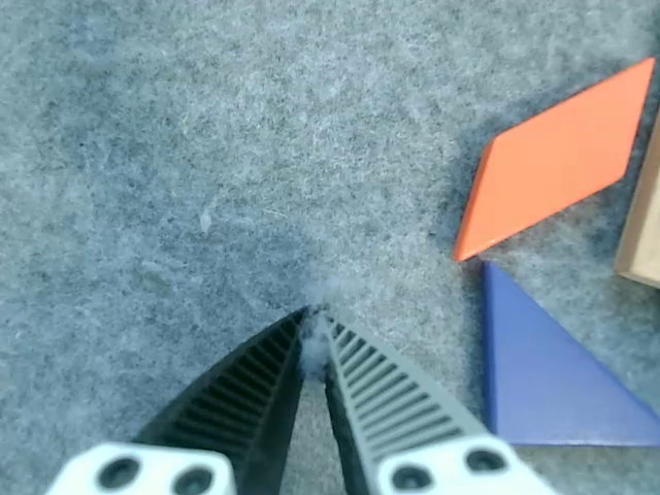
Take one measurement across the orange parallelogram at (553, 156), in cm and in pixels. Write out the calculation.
Real span ≈ 2.4 cm
Opposite edges: (533, 117), (577, 201)
Span in the image = √((577 - 533)² + (201 - 117)²) = 95 px
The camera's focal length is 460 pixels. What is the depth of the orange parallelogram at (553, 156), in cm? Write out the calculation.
Depth = focal length · real span / span in the image = 460 · 2.4 / 95 = 11.6 cm
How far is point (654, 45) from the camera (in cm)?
13.1
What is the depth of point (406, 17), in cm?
13.7
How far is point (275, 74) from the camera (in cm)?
13.8
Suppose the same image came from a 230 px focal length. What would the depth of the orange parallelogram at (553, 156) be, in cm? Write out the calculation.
Depth = focal length · real span / span in the image = 230 · 2.4 / 95 = 5.8 cm
